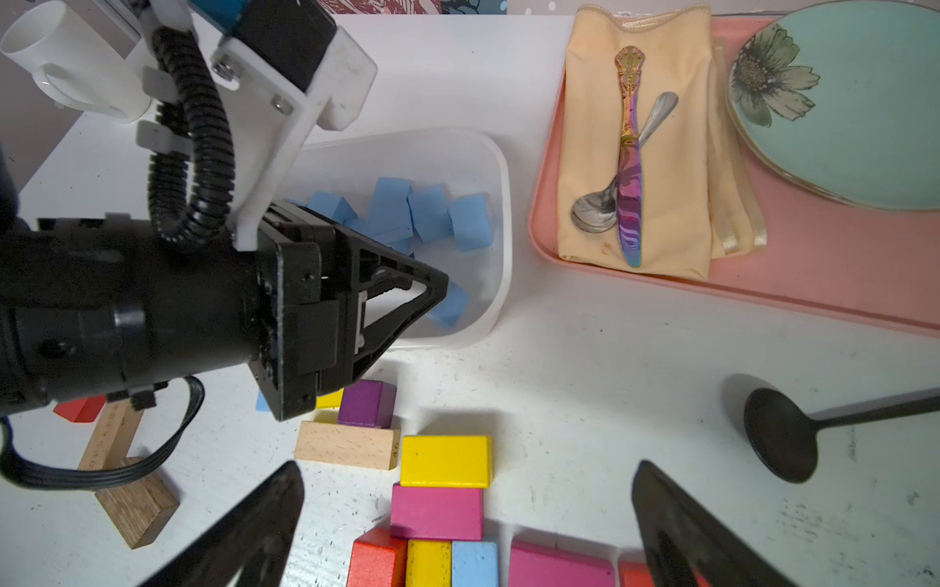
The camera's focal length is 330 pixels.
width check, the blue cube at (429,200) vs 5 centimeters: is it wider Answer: Nope
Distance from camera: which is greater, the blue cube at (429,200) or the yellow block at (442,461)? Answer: The blue cube
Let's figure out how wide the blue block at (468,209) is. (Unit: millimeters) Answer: Roughly 29 millimeters
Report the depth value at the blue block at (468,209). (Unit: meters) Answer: Roughly 0.270 meters
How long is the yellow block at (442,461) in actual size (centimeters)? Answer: Roughly 5.9 centimeters
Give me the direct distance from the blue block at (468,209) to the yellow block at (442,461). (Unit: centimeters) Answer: Roughly 17.5 centimeters
